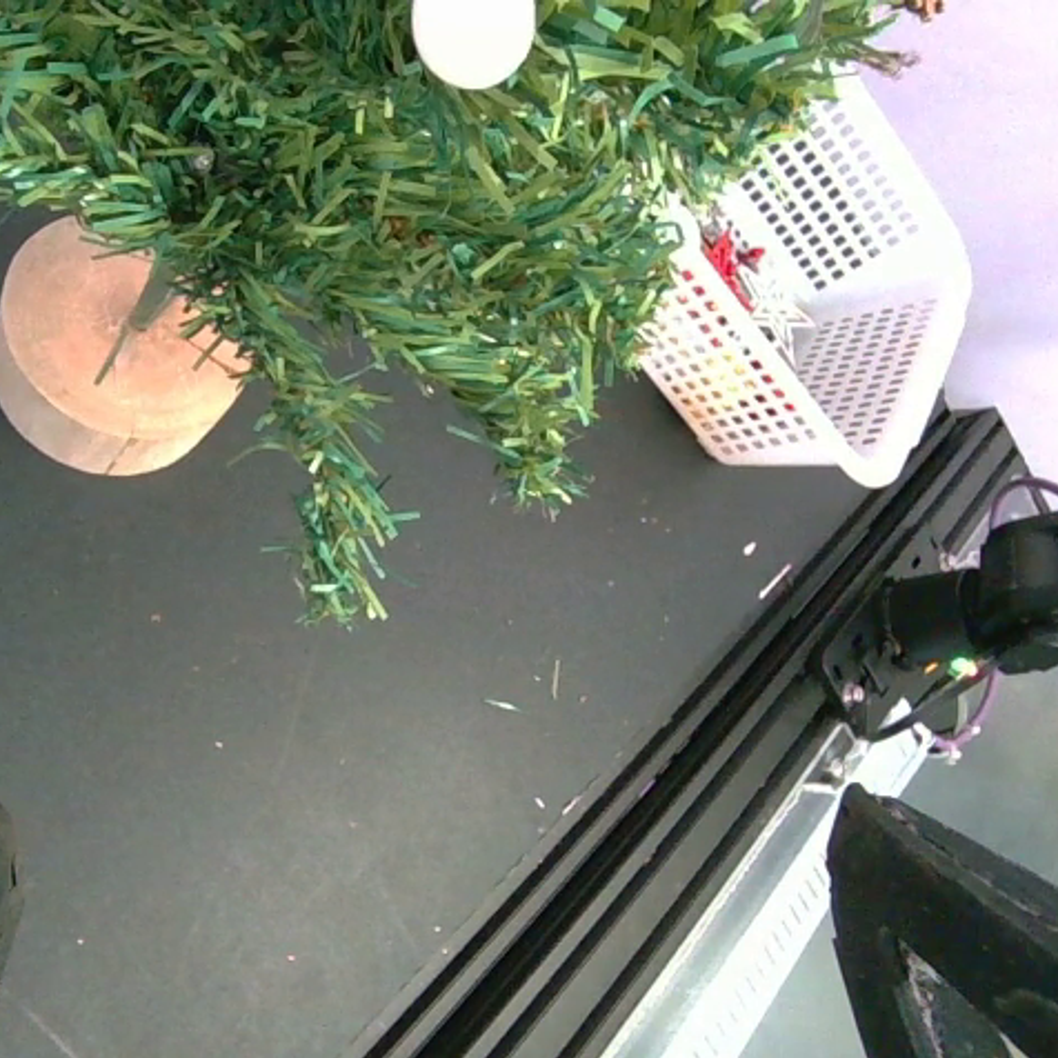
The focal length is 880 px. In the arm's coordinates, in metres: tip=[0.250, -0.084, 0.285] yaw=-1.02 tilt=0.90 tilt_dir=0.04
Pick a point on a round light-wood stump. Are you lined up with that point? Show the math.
Round light-wood stump: at (67, 301)
Where the gripper would land if it went straight down: (45, 818)
Offset right in the picture ≈ -0.023 m, ignoring height (the point only appears right of the landing spot because of the viewpoint)
Offset up in the picture ≈ 0.178 m
Picture right, in the arm's axes = (cos(yaw), sin(yaw)) = (cos(-1.02), sin(-1.02)) = (0.523, -0.852)
Picture up, in the arm's axes = (-sin(yaw), cos(yaw)) = (0.852, 0.523)
Move = offset right × picture right + offset up × picture up = -0.023 × (0.523, -0.852) + 0.178 × (0.852, 0.523) = (0.140, 0.113) m
New position = tip + move = (0.250, -0.084) + (0.140, 0.113) = (0.390, 0.029) m
Distance to move = √(0.140² + 0.113²) = 0.180 m
Lined up (within 0.02 m)? 0.180 ≥ 0.02, so no
